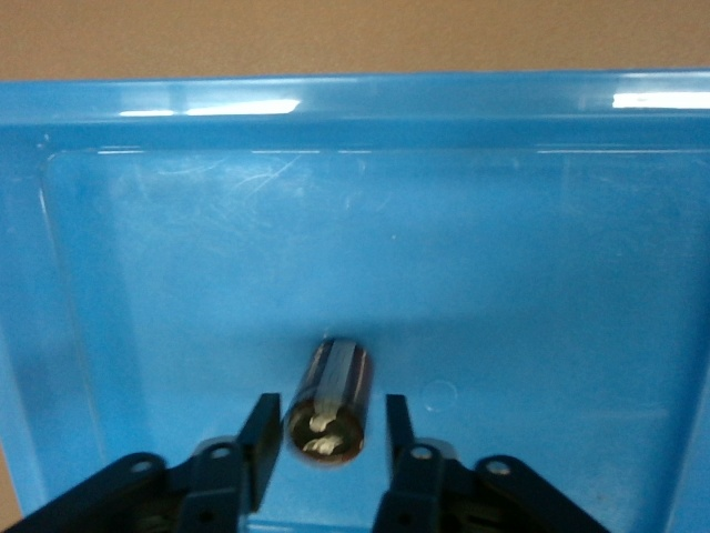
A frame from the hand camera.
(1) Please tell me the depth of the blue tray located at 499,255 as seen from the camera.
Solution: approx. 0.175 m
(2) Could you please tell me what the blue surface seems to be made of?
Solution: It seems to be made of smooth, shiny plastic.
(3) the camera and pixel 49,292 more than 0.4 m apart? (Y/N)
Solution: N
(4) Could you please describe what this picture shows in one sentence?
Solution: A small, dark, shiny cylinder lies in a blue plastic tray between the two black fingers of a gripper, with a brown surface visible beyond the tray.
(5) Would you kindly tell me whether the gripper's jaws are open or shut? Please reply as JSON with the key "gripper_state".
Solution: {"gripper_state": "open"}
